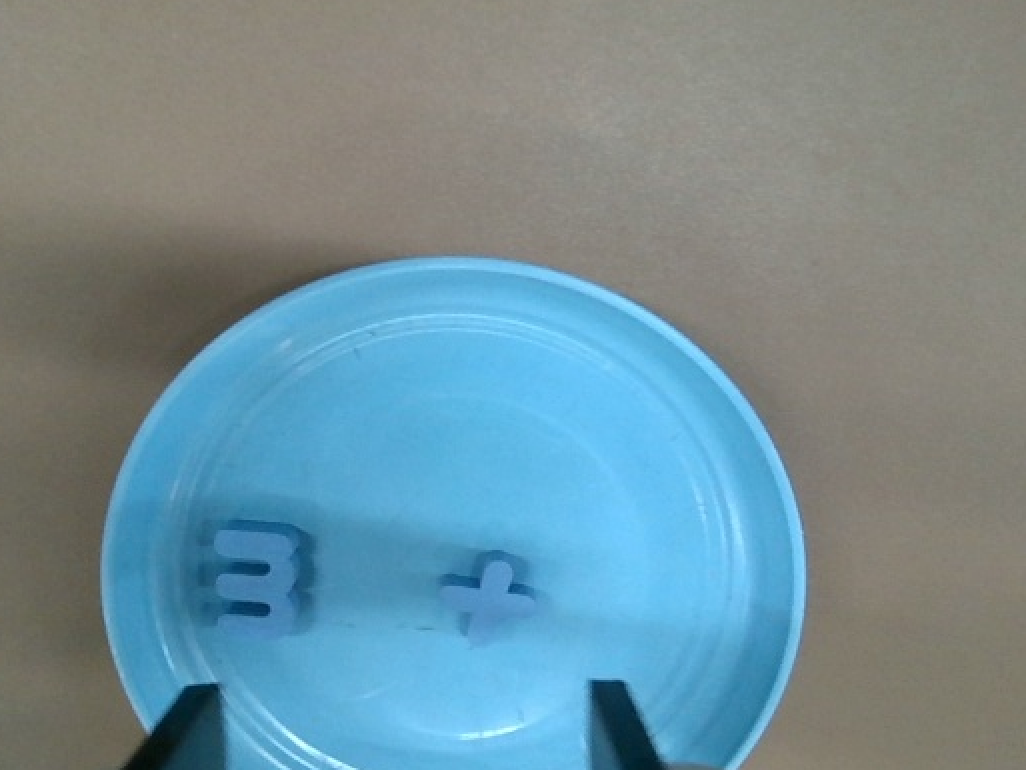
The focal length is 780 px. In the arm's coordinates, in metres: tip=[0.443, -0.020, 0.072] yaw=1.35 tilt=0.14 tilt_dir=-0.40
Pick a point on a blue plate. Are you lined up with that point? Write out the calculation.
Blue plate: at (445, 495)
Spot straight below the gripper: (423, 567)
Offset right in the picture ≈ 0.006 m
Offset up in the picture ≈ 0.023 m
Picture right, in the arm's axes = (cos(yaw), sin(yaw)) = (cos(1.35), sin(1.35)) = (0.219, 0.976)
Picture up, in the arm's axes = (-sin(yaw), cos(yaw)) = (-0.976, 0.219)
Move = offset right * picture right + offset up * picture up = 0.006 * (0.219, 0.976) + 0.023 * (-0.976, 0.219) = (-0.021, 0.011) m
New position = tip + move = (0.443, -0.020) + (-0.021, 0.011) = (0.422, -0.009) m
Length of the move = sqrt((-0.021)^2 + 0.011^2) = 0.024 m
Lined up (within 0.02 m)? 0.024 >= 0.02, so no
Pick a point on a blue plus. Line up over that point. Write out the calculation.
Blue plus: at (489, 597)
Spot straight below the gripper: (423, 567)
Offset right in the picture ≈ 0.019 m
Offset up in the picture ≈ -0.009 m
Picture right, in the arm's axes = (cos(yaw), sin(yaw)) = (cos(1.35), sin(1.35)) = (0.219, 0.976)
Picture up, in the arm's axes = (-sin(yaw), cos(yaw)) = (-0.976, 0.219)
Move = offset right * picture right + offset up * picture up = 0.019 * (0.219, 0.976) + (-0.009) * (-0.976, 0.219) = (0.013, 0.017) m
New position = tip + move = (0.443, -0.020) + (0.013, 0.017) = (0.456, -0.003) m
Length of the move = sqrt(0.013^2 + 0.017^2) = 0.021 m
Lined up before moving (within 0.02 m)? 0.021 >= 0.02, so no
